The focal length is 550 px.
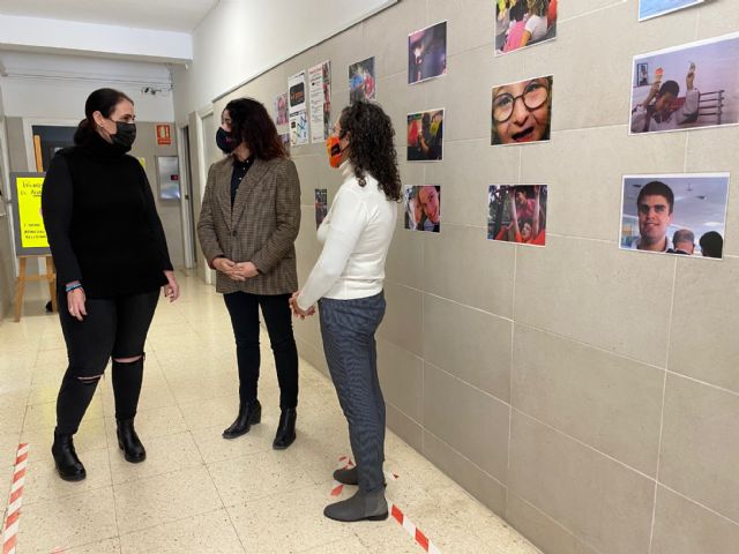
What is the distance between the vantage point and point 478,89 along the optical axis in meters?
1.93

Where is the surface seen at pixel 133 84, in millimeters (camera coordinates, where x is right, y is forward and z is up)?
(-3128, 7262, 2547)

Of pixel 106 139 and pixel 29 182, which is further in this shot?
pixel 29 182

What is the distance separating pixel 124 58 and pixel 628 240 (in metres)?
6.47

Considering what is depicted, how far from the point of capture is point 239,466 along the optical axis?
2.38 m

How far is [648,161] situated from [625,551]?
107cm

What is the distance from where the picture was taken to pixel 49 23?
5469 millimetres

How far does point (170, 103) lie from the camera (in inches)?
297

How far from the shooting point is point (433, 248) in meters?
2.25

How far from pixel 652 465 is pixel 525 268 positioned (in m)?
0.67

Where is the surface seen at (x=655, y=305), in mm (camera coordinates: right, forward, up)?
(731, 1401, -72)

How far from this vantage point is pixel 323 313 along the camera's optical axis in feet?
6.29

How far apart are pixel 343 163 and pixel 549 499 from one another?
131cm

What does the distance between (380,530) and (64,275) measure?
58.6 inches

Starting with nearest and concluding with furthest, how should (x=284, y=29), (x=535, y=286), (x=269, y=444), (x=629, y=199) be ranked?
(x=629, y=199) < (x=535, y=286) < (x=269, y=444) < (x=284, y=29)

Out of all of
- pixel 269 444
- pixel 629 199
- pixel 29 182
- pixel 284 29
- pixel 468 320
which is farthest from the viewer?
pixel 29 182

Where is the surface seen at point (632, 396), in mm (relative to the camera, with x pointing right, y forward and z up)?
(710, 1482, -323)

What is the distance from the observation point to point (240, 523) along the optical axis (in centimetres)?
199

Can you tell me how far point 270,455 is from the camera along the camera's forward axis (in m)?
2.48

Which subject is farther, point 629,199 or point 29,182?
point 29,182

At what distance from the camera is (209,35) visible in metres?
5.38

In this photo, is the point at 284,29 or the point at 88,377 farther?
the point at 284,29

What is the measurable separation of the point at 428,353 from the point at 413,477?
520mm
